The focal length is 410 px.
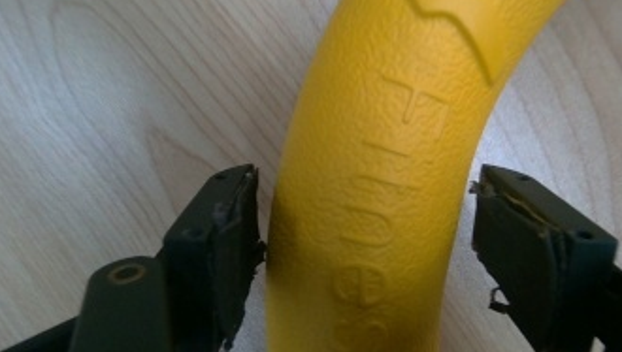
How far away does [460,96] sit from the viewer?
0.241ft

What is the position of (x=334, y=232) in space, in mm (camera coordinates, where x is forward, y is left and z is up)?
(76, -4, -10)

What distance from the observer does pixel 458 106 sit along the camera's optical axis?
0.242 feet

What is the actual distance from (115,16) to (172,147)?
0.04 metres

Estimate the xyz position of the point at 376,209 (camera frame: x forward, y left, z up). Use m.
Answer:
(0.074, -0.012, -0.006)

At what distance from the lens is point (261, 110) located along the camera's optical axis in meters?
0.12

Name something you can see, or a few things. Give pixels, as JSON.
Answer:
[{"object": "ring", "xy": [385, 179]}]

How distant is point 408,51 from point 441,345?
92 mm

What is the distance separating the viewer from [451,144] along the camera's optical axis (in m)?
0.07

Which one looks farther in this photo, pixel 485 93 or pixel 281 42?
pixel 281 42

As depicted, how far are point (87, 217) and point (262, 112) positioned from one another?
0.196 ft

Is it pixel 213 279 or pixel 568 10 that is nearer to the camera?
pixel 213 279

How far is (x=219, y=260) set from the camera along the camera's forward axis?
0.226 feet

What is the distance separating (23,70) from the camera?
0.12 meters

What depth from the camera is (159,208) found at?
0.396ft

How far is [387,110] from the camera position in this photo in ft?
0.24

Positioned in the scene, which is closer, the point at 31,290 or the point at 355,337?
the point at 355,337

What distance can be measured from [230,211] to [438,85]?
44 millimetres
